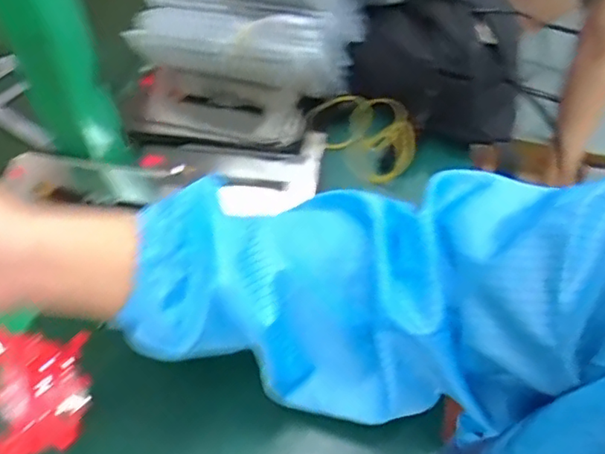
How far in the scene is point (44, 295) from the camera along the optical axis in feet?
1.04

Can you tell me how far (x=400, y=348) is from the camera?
358 millimetres

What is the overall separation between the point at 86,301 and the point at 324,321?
139mm

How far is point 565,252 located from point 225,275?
0.569ft

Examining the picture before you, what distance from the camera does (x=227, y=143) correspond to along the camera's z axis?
53.2 cm

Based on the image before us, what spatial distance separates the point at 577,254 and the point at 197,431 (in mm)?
265

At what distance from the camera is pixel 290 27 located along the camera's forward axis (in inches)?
19.28

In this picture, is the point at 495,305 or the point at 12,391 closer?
the point at 495,305

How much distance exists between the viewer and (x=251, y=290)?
0.33 meters

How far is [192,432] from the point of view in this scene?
1.323 feet

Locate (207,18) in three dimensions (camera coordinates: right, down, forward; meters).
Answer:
(-0.085, -0.188, 0.535)

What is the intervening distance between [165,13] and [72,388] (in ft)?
1.10

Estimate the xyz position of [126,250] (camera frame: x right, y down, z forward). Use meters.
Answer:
(-0.098, 0.013, 0.329)

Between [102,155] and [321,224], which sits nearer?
[321,224]

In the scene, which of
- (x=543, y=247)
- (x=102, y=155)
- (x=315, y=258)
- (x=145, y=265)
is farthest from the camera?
(x=102, y=155)

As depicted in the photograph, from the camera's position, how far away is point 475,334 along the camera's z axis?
0.32 metres

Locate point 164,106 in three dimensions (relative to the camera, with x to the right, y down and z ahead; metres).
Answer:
(-0.138, -0.120, 0.589)

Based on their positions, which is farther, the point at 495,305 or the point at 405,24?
the point at 405,24

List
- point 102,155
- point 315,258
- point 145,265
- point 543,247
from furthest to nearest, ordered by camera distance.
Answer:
point 102,155 > point 315,258 > point 145,265 > point 543,247

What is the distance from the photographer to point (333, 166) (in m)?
0.56

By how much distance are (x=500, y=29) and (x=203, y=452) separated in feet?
1.37

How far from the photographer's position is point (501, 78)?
1.757ft

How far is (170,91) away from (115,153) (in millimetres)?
103
